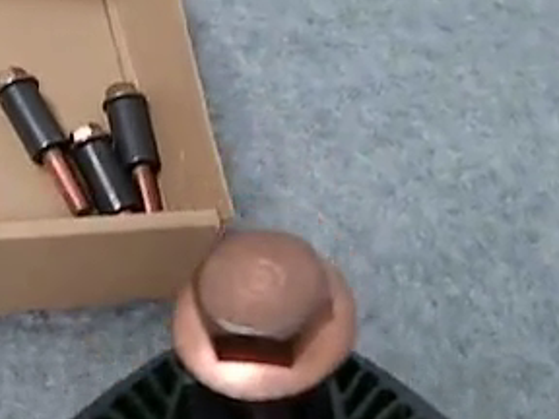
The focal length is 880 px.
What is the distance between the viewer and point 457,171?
48.9 centimetres

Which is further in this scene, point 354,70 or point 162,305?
point 354,70

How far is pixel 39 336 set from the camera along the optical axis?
360mm

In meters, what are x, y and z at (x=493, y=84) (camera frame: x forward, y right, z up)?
(0.538, 0.131, 0.077)

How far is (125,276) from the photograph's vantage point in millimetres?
355

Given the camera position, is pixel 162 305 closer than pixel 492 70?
Yes

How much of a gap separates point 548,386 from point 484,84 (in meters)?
0.198

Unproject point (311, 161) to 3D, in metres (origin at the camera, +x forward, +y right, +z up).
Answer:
(0.464, 0.017, 0.025)

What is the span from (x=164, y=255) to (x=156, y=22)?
0.133 m

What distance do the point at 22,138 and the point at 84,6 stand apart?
10.2cm

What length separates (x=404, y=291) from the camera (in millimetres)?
429

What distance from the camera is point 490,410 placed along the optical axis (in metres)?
0.403

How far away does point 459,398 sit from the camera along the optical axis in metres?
0.402

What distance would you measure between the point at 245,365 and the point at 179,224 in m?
0.222

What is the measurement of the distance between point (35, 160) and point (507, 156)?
26.3 cm

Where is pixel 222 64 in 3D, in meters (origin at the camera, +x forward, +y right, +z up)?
(0.490, -0.032, 0.080)

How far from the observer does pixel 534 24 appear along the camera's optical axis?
0.581 m

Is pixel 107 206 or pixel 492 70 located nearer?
pixel 107 206

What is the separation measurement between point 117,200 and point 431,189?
0.176 metres

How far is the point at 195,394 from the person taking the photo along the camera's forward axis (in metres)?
0.119

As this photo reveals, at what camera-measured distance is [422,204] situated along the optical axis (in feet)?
1.532
